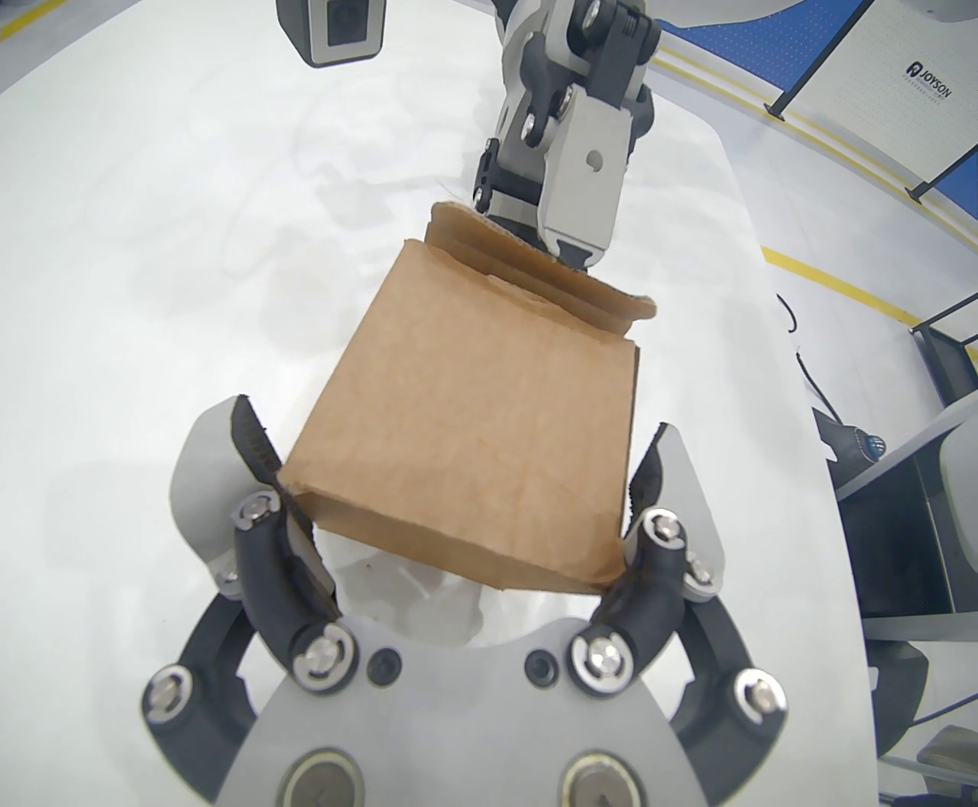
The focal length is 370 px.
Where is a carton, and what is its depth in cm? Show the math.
Pixel: (475, 383)
Edge pixels: (348, 345), (626, 483)
Span in pixels = sqrt((626 - 348)^2 + (483 - 345)^2) = 310 px
True span ≈ 8.2 cm
Distance = focal length * true span / span in pixels = 370 * 8.2 / 310 = 9.8 cm
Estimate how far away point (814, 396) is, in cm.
118.8
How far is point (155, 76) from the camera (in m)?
0.222
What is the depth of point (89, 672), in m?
0.106
